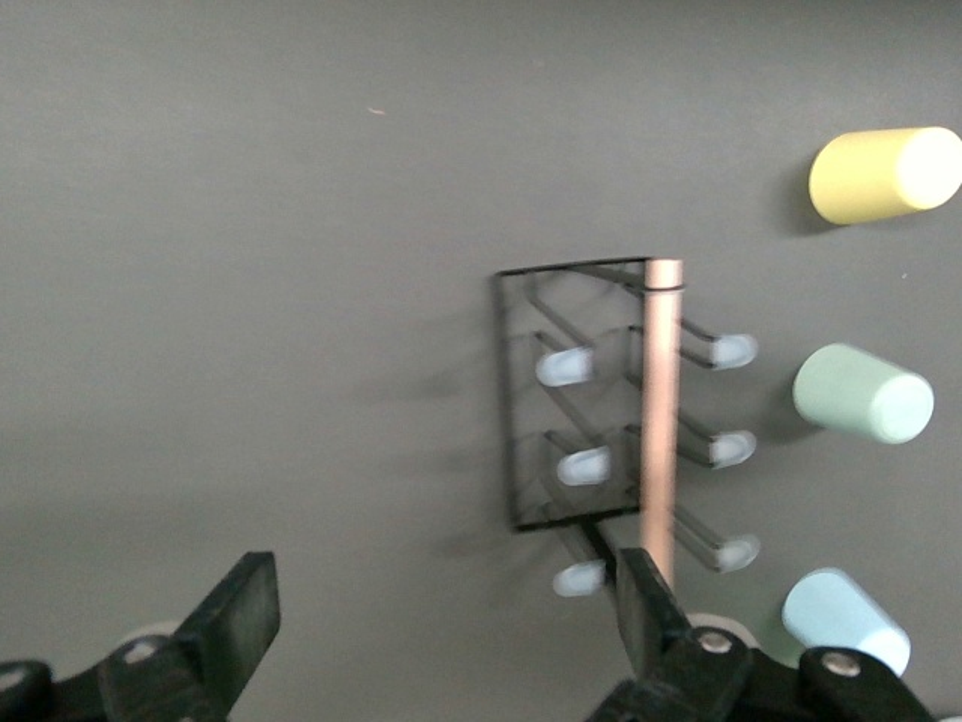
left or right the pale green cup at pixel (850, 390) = right
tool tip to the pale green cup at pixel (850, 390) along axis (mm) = 312
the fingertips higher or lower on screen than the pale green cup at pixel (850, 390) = lower
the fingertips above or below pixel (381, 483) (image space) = below
